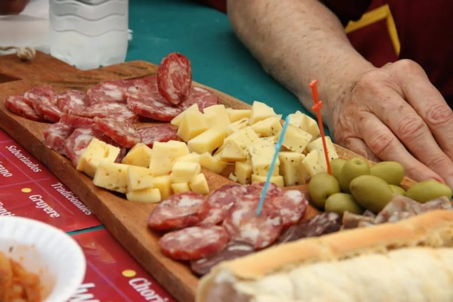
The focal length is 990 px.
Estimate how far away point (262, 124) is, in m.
0.78
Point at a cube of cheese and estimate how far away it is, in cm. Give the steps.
Position in the image: (96, 156)
Opposite edges: (77, 169), (112, 145)
Apparent size = √((112 - 77)² + (169 - 145)²) = 42 px
Actual size ≈ 3.1 cm
Distance from the camera = focal length · actual size / apparent size = 990 · 3.1 / 42 = 73.1 cm
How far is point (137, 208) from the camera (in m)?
0.68
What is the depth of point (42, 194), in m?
0.71
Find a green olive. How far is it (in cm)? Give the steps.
Position in the image: (371, 192)
Opposite edges: (350, 181), (389, 201)
Apparent size = √((389 - 350)² + (201 - 181)²) = 44 px
Actual size ≈ 2.9 cm
Distance from the camera = focal length · actual size / apparent size = 990 · 2.9 / 44 = 65.2 cm
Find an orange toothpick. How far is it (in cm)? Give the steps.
Position in the image: (320, 120)
Opposite edges: (313, 80), (331, 174)
Apparent size = √((331 - 313)² + (174 - 80)²) = 96 px
Actual size ≈ 6.7 cm
Distance from the camera = focal length · actual size / apparent size = 990 · 6.7 / 96 = 69.1 cm
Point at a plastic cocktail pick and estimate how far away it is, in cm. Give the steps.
Position in the image: (272, 164)
Opposite edges: (256, 215), (288, 115)
Apparent size = √((288 - 256)² + (215 - 115)²) = 105 px
Actual size ≈ 6.6 cm
Distance from the camera = focal length · actual size / apparent size = 990 · 6.6 / 105 = 62.2 cm
